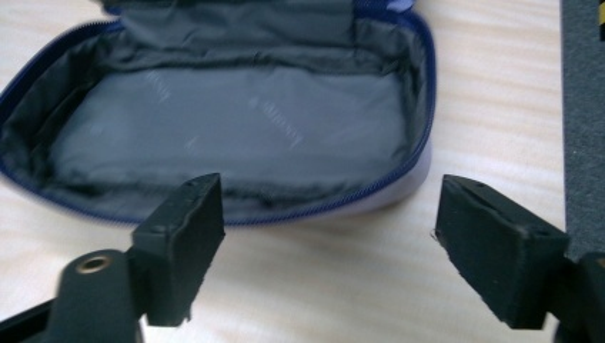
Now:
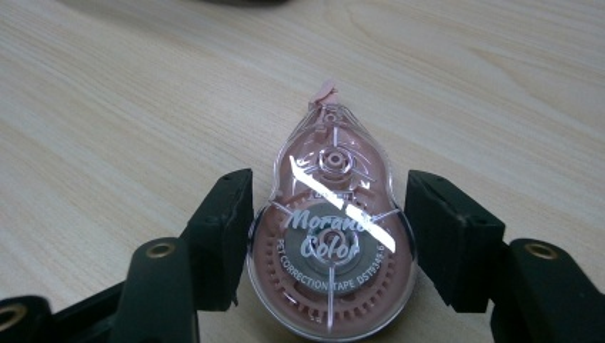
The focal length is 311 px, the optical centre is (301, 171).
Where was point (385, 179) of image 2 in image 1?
moved
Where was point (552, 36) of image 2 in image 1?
[318, 287]
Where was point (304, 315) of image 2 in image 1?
out of view
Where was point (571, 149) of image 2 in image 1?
out of view
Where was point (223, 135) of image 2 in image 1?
out of view
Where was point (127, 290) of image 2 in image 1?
on the gripper
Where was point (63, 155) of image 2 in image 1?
out of view
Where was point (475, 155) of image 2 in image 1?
out of view
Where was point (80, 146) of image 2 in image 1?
out of view
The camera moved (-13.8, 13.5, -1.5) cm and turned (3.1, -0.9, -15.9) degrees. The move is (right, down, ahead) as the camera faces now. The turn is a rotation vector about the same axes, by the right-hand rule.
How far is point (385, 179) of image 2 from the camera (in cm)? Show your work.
Same point in image 1: it moved, so can't triangulate
Estimated depth ≈ 9.4 cm
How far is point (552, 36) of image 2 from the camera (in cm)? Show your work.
Same point in image 1: (318, 287)
Lens distortion: small
With the camera's turn undone = (318, 287) rotated by (-3.1, 0.9, 15.9) degrees = (288, 307)
Disparity in y = 307 − 36 = 271 px
Pixels from centre = 307 − 171 = 136 px
Depth = (focal length × move down − pixels from centre × move ahead) ÷ disparity = (311 × 13.5 − 136 × (-1.5)) ÷ 271 = (4198.5 − (-204)) ÷ 271 = 4402.5 ÷ 271 = 16.2 cm
